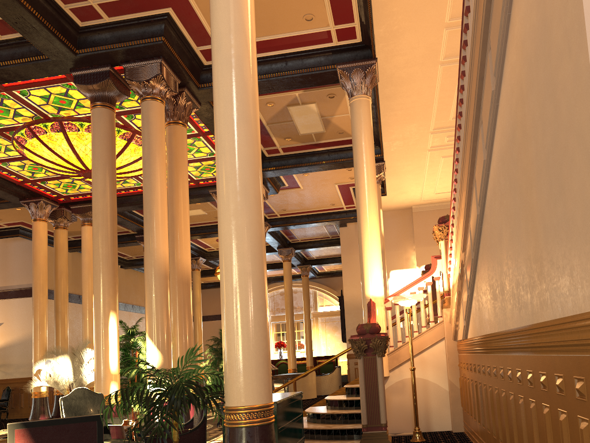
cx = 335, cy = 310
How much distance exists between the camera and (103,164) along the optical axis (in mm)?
7666

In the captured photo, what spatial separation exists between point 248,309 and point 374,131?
8.64 meters

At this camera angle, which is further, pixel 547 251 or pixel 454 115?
pixel 454 115

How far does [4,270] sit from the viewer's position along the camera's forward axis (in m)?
17.1

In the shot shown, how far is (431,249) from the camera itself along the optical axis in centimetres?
1738

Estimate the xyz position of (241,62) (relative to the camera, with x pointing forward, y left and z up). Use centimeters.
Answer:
(381, 73, 189)

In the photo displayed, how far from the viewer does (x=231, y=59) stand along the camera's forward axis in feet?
12.4

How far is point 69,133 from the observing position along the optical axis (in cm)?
974

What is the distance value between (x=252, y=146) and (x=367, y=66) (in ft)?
16.7

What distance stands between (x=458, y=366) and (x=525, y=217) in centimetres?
447

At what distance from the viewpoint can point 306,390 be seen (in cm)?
1547

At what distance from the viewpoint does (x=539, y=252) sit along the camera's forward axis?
9.97 ft

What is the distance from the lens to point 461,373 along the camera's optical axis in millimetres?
7279

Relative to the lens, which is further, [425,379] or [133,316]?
[133,316]

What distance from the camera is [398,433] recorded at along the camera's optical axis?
7659 mm

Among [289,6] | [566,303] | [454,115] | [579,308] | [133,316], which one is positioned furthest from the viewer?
[133,316]

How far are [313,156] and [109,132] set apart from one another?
5.35 m

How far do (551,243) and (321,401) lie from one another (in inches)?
254

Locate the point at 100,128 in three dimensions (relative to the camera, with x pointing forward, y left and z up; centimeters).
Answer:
(771, 364, 281)

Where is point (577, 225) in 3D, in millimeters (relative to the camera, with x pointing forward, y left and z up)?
(2388, -1151, 408)

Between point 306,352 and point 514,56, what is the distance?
21601mm

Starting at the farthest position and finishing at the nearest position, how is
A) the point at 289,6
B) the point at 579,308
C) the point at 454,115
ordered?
the point at 454,115 > the point at 289,6 > the point at 579,308

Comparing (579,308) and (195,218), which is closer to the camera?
(579,308)
